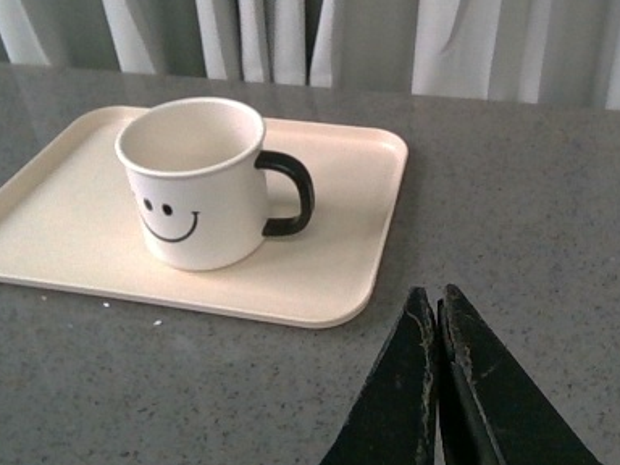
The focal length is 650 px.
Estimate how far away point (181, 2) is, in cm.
67.6
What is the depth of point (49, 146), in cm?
55.1
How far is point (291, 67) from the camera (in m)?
0.667
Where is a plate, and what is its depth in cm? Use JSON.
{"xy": [42, 217], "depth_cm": 48.6}
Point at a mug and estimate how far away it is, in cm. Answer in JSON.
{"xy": [196, 184], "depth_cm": 38.6}
